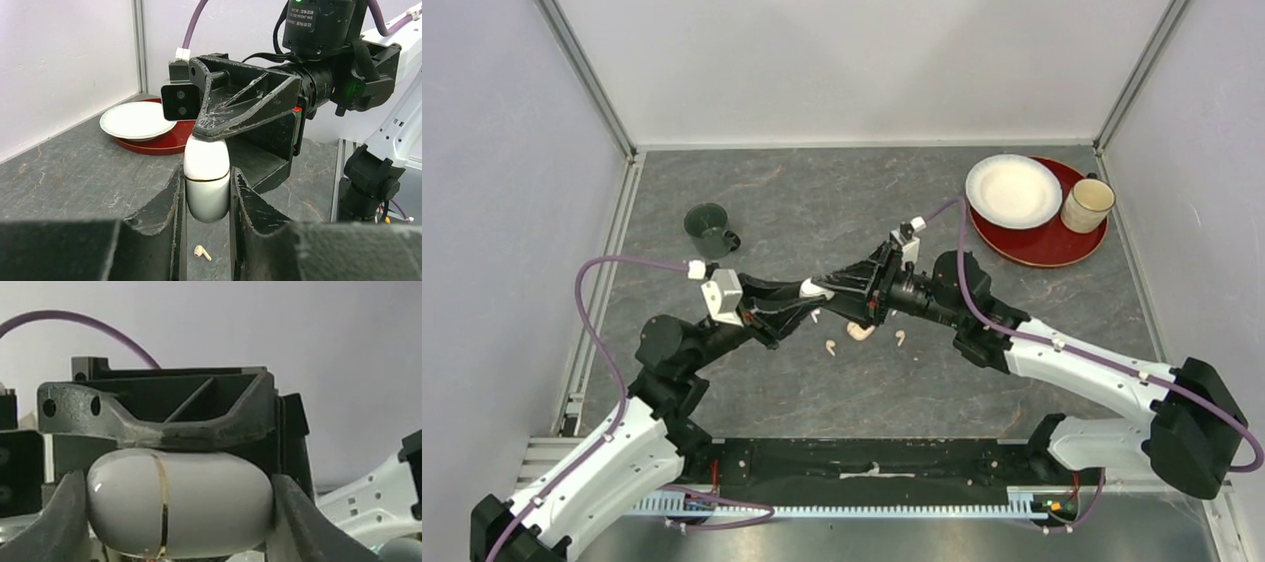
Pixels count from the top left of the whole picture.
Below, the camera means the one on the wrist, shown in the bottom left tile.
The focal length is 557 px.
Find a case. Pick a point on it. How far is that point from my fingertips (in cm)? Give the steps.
Where the fingertips would meet: at (192, 480), depth ≈ 14.9 cm
Case: at (174, 506), depth ≈ 13.0 cm
Ahead = object depth - fingertip depth = 13.0 - 14.9 = -1.9 cm
Right of the fingertips ≈ -0.4 cm
Down from the fingertips ≈ 0.3 cm
Distance = √(ahead² + right² + down²) = √((-1.9)² + (-0.4)² + 0.3²) = 2.0 cm
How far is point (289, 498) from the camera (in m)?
0.13
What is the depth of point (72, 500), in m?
0.12
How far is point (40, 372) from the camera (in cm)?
73.8
